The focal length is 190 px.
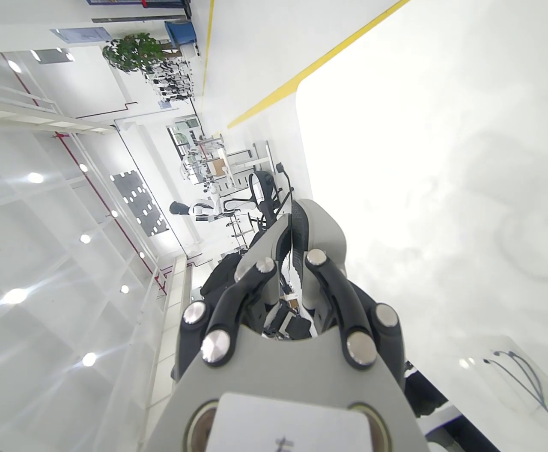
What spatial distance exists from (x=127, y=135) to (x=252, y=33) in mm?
5655

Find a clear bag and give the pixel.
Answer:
(513, 368)

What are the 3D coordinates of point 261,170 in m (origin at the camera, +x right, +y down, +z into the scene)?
(-0.436, -0.604, 2.860)

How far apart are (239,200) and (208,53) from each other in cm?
298.4

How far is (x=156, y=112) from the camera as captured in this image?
557.0 centimetres

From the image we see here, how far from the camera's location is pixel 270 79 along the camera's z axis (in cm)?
189.8

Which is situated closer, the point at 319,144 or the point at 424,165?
the point at 424,165

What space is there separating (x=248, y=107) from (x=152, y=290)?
5.934 meters

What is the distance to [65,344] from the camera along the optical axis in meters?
3.271

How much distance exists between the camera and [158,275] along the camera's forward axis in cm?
616.8

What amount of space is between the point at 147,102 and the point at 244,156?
14.004ft

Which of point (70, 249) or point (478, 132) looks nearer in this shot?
point (478, 132)

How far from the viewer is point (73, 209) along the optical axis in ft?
14.767

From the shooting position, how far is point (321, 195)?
486 mm

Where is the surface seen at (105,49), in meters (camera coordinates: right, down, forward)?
(-3.684, -3.210, 3.774)

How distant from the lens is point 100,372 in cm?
357.9

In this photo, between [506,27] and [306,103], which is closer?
[506,27]

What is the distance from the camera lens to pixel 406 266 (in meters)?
0.312
